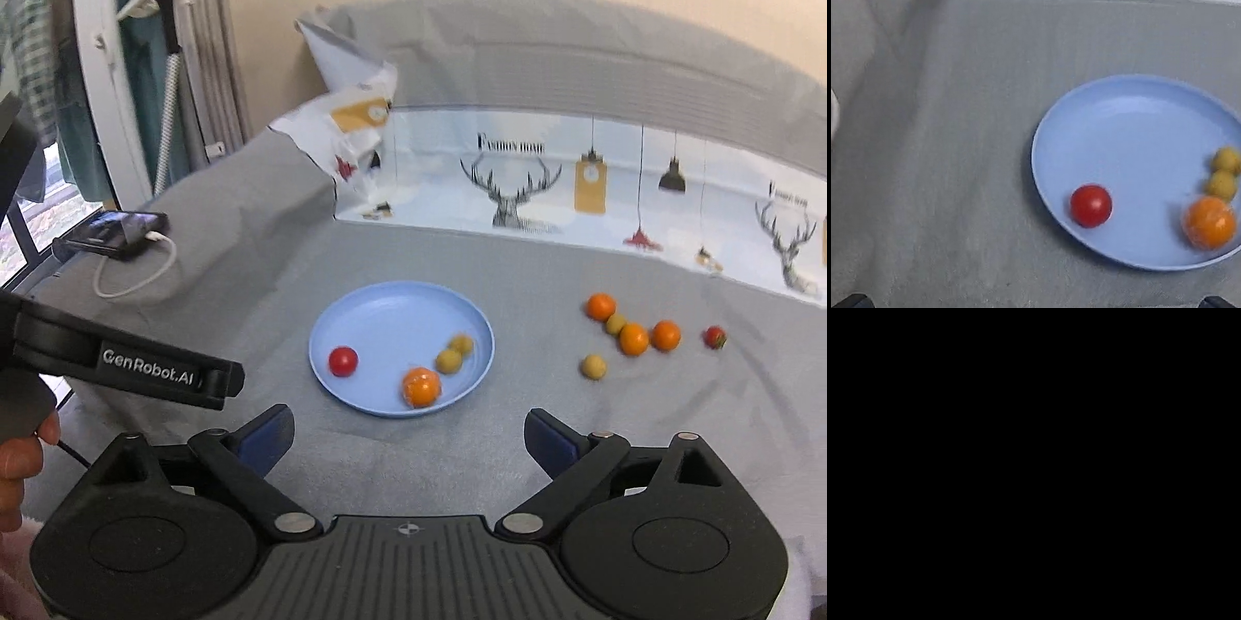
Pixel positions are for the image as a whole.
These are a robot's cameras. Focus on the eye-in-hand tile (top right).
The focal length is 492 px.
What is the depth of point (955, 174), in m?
0.404
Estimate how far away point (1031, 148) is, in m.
0.419
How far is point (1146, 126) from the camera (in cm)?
42.8
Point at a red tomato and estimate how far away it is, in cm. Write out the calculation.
Position in the image: (1092, 204)
Edges: (1074, 190), (1106, 221)
Size in pixels = √((1106 - 1074)² + (221 - 190)²) = 45 px
Actual size ≈ 3.3 cm
Depth = focal length · actual size / size in pixels = 492 · 3.3 / 45 = 36.1 cm
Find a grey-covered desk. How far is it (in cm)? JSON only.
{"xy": [948, 150], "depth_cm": 42.0}
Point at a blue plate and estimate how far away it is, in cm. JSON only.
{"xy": [1151, 110], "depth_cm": 43.9}
